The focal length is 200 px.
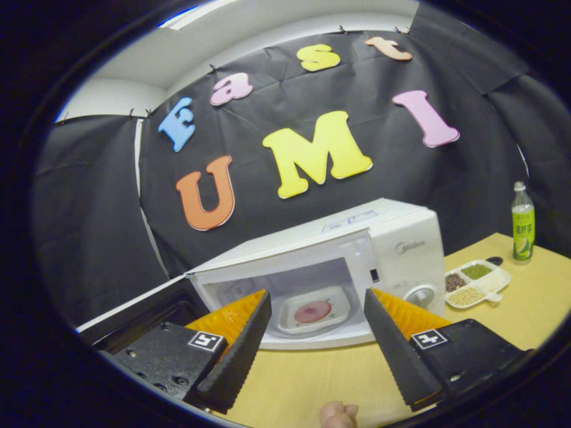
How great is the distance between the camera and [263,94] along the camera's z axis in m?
0.674

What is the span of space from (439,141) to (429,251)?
0.575m

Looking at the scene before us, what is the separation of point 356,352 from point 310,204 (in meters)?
0.509

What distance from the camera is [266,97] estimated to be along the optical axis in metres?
0.672

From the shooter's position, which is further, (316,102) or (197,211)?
(197,211)

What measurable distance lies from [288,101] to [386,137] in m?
0.421

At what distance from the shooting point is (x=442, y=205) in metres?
0.473

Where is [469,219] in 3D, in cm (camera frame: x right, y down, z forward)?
(65.0, 1.9, 43.7)

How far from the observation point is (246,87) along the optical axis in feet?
2.267

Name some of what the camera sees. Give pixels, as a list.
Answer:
- table (534,302)

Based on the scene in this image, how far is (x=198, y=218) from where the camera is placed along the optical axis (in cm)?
74.7

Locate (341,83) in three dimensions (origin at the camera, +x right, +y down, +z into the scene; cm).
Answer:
(20.7, -61.3, 57.9)

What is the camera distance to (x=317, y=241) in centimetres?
23.9

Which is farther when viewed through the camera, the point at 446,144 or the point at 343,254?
the point at 446,144

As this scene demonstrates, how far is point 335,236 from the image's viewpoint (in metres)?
0.230

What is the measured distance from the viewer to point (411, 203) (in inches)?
19.91

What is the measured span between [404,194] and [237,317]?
599 mm

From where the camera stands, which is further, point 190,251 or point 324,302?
point 190,251
